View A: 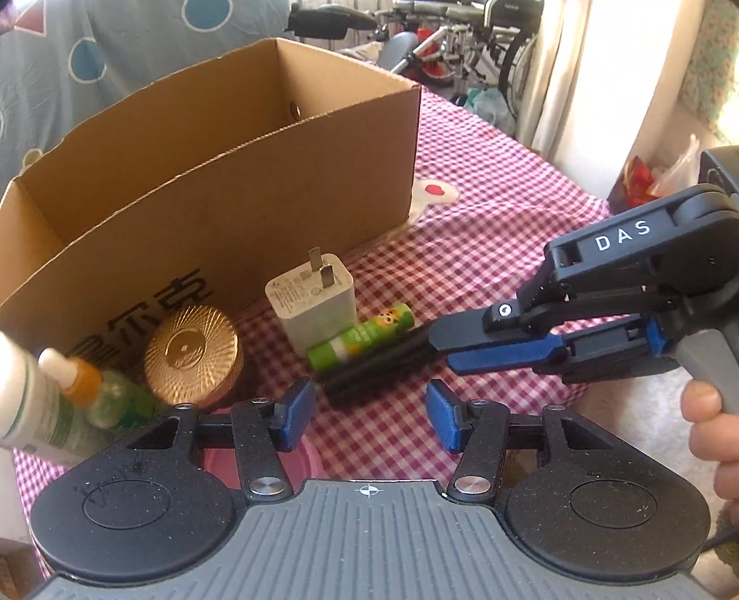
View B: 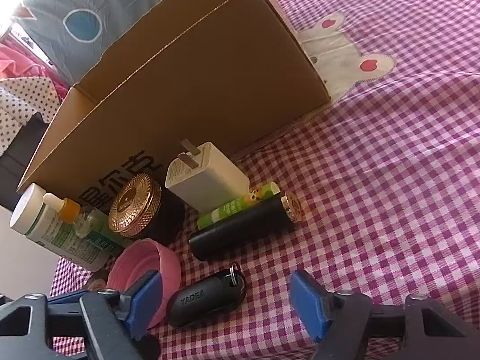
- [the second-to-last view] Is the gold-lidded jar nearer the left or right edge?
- left
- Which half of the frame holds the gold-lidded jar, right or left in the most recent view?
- left
